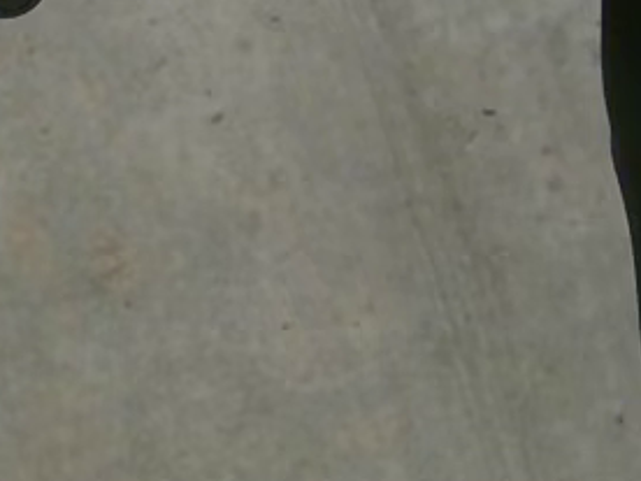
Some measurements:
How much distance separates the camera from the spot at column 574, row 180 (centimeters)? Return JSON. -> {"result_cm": 75.6}
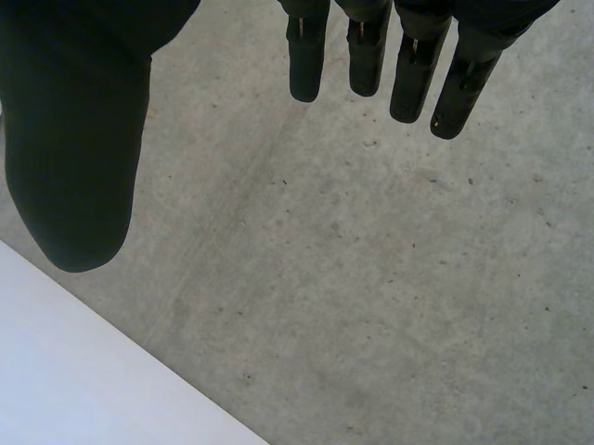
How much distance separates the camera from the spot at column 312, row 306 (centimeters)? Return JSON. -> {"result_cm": 67.3}
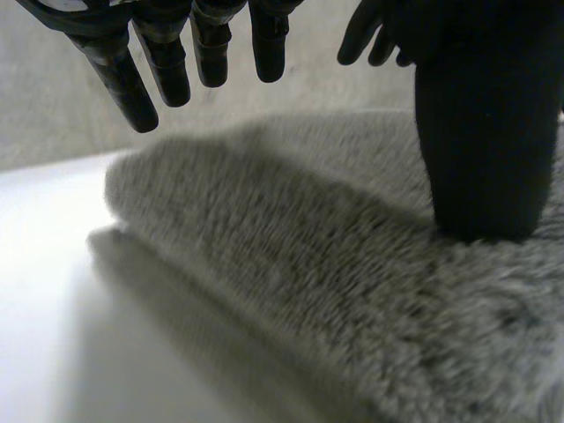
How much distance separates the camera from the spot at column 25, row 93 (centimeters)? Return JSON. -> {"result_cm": 51.4}
